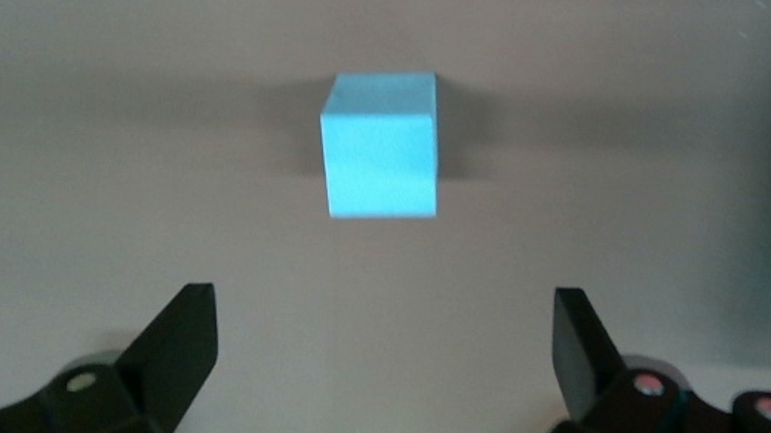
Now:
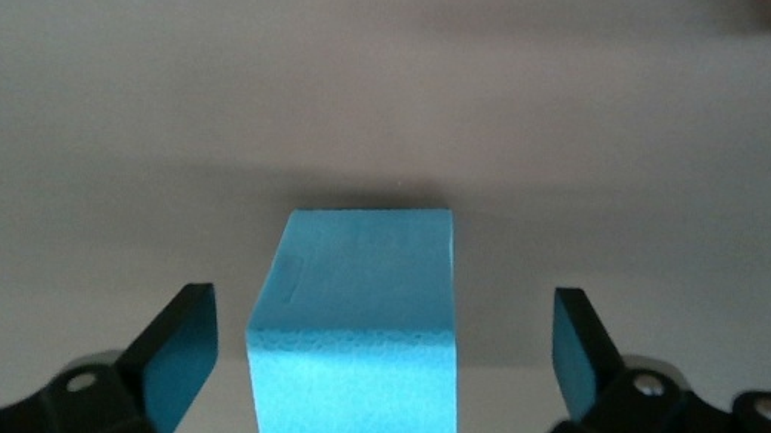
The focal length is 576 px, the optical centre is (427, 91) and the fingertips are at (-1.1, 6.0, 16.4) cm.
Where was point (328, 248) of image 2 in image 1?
[361, 89]
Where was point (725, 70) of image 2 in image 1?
out of view
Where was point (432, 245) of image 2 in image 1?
[422, 86]
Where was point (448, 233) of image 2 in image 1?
[432, 81]
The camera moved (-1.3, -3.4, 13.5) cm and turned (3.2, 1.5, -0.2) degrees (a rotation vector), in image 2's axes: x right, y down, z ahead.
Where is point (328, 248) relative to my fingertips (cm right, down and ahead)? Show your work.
Same point in image 1: (361, 89)
Lens distortion: small
Without the rotation = (361, 89) rotated by (-3.2, -1.5, 0.2) degrees = (346, 121)
Shift in y = 121 - 248 = -127 px
Pixels from centre = 121 - 91 = 30 px
Depth = (focal length × move down - pixels from centre × move ahead) / shift = (576 × (-3.4) - 30 × 13.5) / (-127) = (-1958.4 - 405) / (-127) = -2363.4 / (-127) = 18.6 cm
Right of the camera = (x - centre x) × depth / focal length = (328 - 427) × 18.6 / 576 = -3.2 cm
Down from the camera = (y - centre y) × depth / focal length = (248 - 91) × 18.6 / 576 = 5.1 cm
From the fingertips = (right, down, depth) - fingertips = (-3.2, 5.1, 18.6) - (-1.1, 6.0, 16.4) = (-2.1, -0.9, 2.2) cm
Would the fingertips close on that exact spot? no
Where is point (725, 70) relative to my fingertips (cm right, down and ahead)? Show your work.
Same point in image 1: out of view, so can't triangulate
Estimated depth ≈ 19.1 cm
Right of the camera = (x - centre x) × depth / focal length = (725 - 427) × 19.1 / 576 = 9.9 cm
Down from the camera = (y - centre y) × depth / focal length = (70 - 91) × 19.1 / 576 = -0.7 cm
From the fingertips = (right, down, depth) - fingertips = (9.9, -0.7, 19.1) - (-1.1, 6.0, 16.4) = (11.0, -6.7, 2.7) cm
Would the fingertips close on that exact spot? no
